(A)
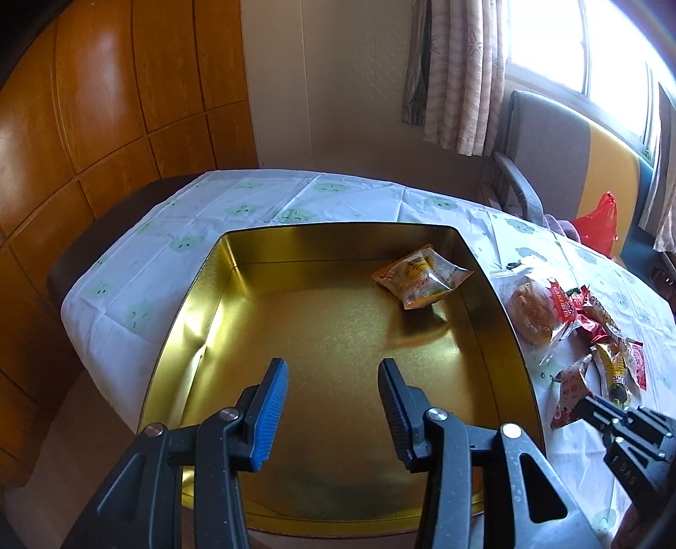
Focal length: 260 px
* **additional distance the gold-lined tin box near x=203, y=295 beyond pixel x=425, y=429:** 17 centimetres
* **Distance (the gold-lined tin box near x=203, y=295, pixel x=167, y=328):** 7 centimetres
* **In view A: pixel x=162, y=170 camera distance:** 94 centimetres
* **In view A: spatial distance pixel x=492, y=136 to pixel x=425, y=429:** 126 centimetres
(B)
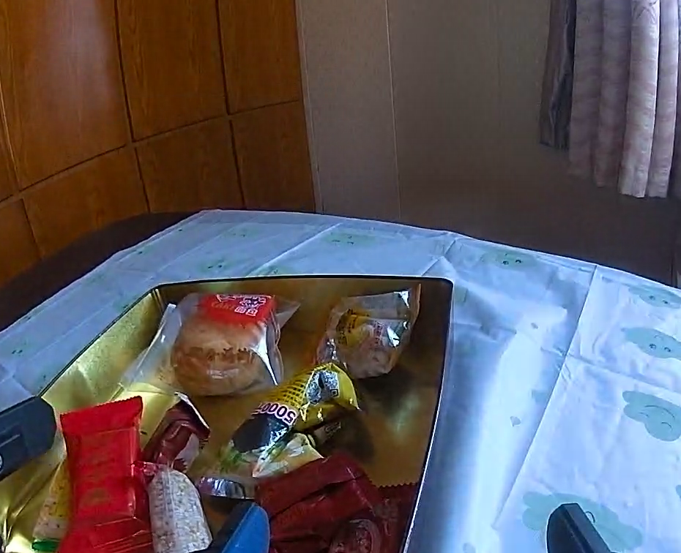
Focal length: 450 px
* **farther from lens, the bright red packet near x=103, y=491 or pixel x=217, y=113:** pixel x=217, y=113
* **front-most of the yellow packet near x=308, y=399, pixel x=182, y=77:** the yellow packet near x=308, y=399
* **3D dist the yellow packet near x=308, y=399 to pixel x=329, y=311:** 11 centimetres
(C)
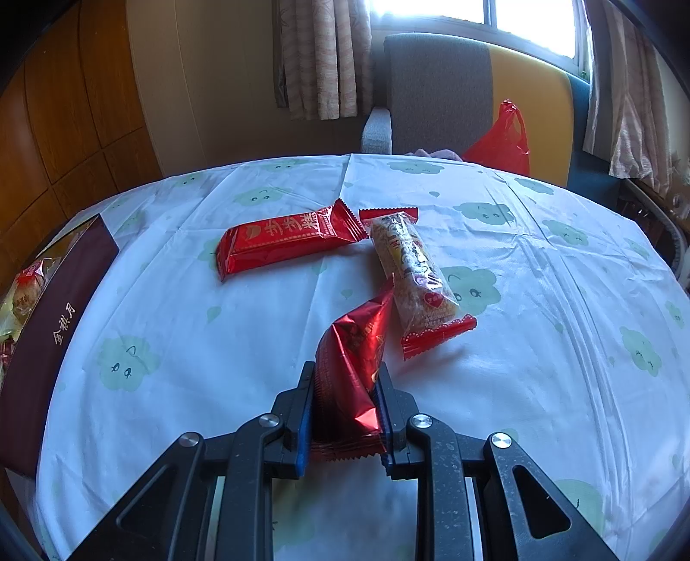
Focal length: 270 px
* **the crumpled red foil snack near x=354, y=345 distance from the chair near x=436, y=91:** 97 centimetres
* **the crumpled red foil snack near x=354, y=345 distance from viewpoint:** 9 centimetres
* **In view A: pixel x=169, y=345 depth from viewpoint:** 18 centimetres
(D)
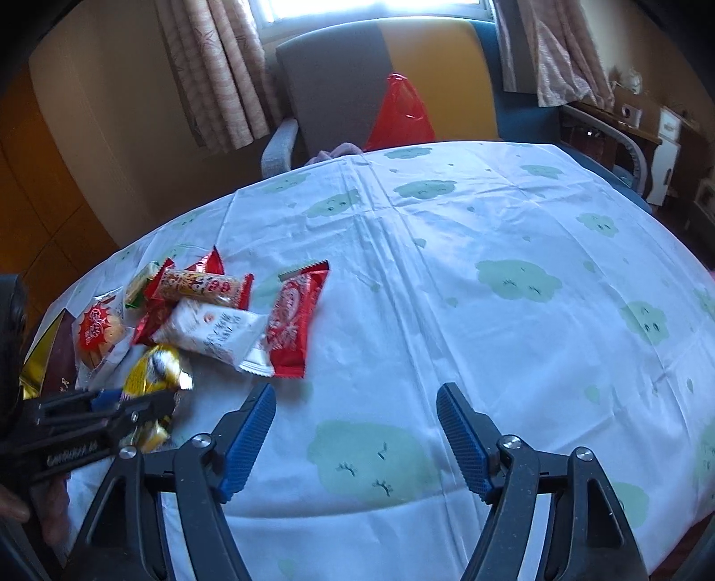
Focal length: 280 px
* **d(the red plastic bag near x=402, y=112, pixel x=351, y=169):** 31 centimetres
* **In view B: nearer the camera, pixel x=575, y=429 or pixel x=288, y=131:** pixel x=575, y=429
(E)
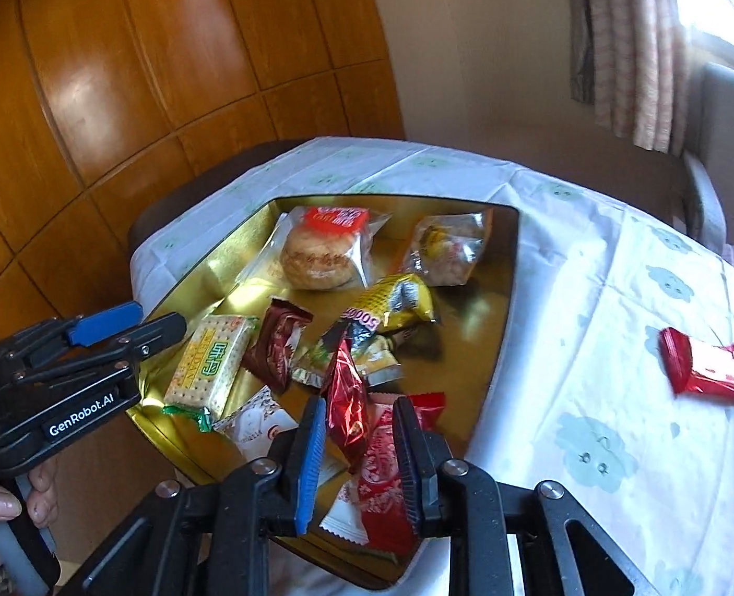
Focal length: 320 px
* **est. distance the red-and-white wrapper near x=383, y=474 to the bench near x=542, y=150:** 144 centimetres
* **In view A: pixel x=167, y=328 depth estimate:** 25 centimetres
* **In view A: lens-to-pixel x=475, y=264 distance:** 23 centimetres
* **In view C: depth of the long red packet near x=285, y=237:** 19 centimetres
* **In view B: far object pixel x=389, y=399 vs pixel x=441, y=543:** pixel x=389, y=399
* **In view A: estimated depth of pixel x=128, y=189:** 80 centimetres
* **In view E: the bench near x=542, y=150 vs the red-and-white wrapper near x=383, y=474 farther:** the bench
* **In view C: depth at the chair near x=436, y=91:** 65 centimetres
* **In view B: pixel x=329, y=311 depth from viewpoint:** 36 centimetres
